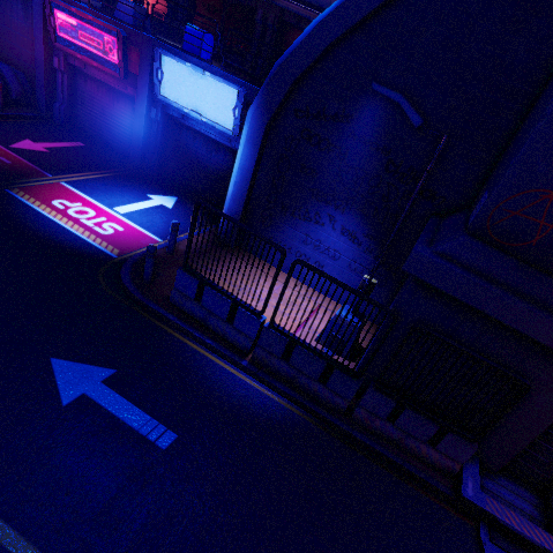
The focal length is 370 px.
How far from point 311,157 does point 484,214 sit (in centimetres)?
562

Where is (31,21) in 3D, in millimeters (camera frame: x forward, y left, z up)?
(16619, 9754, 10195)

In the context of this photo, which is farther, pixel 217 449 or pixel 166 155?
pixel 166 155

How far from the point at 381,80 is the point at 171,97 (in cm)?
819

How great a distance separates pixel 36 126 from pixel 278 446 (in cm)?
1695

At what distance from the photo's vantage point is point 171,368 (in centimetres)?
809

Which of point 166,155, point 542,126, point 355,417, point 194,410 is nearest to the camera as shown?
point 542,126

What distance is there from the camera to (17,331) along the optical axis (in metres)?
7.80

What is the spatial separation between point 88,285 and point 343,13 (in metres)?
8.99

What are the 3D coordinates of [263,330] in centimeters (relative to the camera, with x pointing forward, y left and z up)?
(837, 26, -126)

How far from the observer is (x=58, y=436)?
6.25 meters

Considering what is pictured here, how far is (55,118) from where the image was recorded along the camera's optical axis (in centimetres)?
1789

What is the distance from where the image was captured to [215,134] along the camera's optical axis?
587 inches

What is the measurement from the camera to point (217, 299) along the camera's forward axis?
8.88 metres

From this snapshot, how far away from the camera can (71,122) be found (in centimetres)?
1827

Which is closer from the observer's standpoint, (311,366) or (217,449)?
(217,449)

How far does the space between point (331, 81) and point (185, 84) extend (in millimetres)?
6109

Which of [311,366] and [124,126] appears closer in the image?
[311,366]

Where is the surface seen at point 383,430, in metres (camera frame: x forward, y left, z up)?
(7.76, -2.39, -3.41)

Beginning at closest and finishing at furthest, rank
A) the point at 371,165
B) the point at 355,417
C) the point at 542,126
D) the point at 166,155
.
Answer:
1. the point at 542,126
2. the point at 355,417
3. the point at 371,165
4. the point at 166,155

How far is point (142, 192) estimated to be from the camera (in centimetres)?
1489

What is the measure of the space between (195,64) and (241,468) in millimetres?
12620

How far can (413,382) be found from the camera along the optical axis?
7236 millimetres
